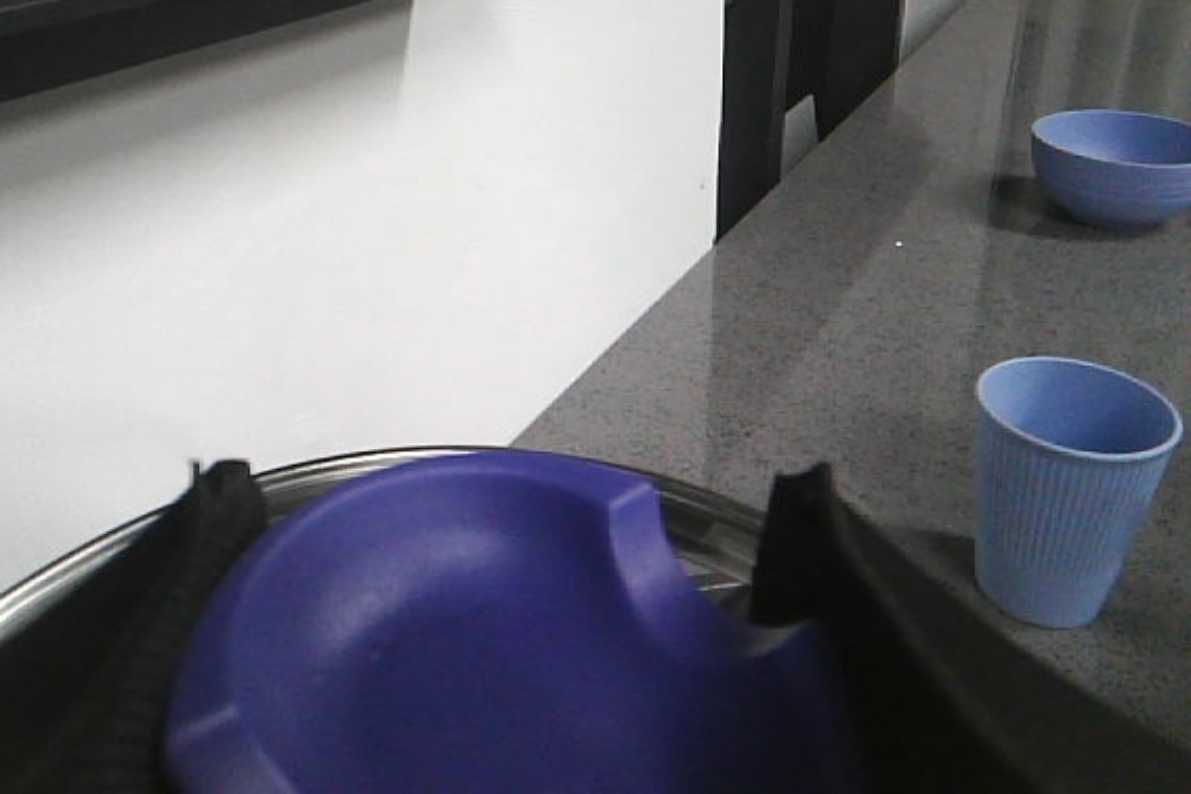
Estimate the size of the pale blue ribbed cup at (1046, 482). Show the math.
Actual size ≈ 12.0 cm
Endpoints: (994, 599), (1099, 365)
Size in the image = sqrt((1099 - 994)^2 + (599 - 365)^2) = 256 px
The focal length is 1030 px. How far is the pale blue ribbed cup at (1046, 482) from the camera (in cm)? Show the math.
Distance from the camera = focal length * actual size / size in the image = 1030 * 12.0 / 256 = 48.3 cm
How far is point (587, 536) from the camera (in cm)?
10.8
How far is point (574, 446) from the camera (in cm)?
62.0
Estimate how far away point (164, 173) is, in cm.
35.7
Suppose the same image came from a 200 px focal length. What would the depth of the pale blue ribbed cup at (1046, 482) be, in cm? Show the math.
Distance from the camera = focal length * actual size / size in the image = 200 * 12.0 / 256 = 9.4 cm
